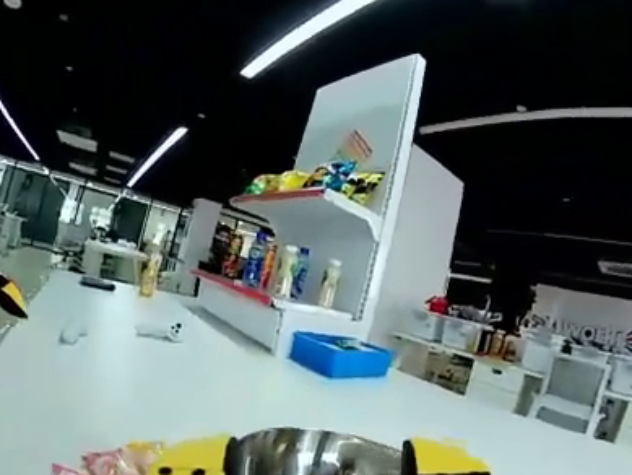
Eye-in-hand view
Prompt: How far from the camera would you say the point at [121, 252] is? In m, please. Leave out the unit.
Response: 5.32

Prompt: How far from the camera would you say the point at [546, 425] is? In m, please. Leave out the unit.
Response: 0.68

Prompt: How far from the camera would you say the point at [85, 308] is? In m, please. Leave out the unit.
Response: 0.86

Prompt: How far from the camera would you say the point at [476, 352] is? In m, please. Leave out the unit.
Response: 2.26

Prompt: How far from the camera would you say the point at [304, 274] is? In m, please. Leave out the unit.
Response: 1.40

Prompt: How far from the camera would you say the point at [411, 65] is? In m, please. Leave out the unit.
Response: 1.36

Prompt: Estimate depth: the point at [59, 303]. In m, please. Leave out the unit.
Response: 0.80

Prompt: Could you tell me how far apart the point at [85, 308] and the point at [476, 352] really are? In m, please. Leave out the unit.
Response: 2.46

